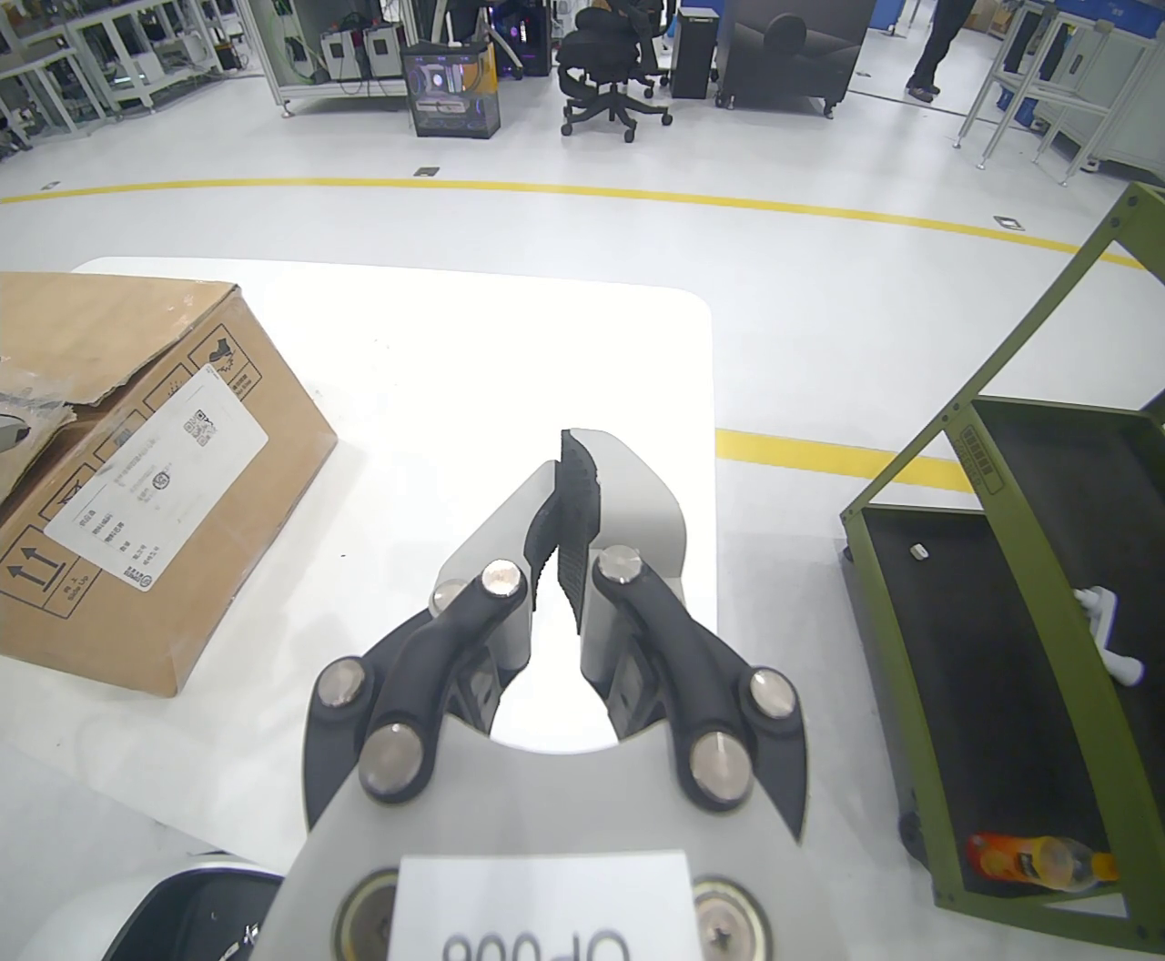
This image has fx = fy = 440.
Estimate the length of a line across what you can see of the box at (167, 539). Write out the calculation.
Physical size ≈ 28.6 cm
Opposite edges: (167, 279), (167, 695)
Size in the image = 695 − 279 = 416 px
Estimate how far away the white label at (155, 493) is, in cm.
25.5
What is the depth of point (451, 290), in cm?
55.0
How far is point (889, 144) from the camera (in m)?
2.479
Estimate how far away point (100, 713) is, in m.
0.281
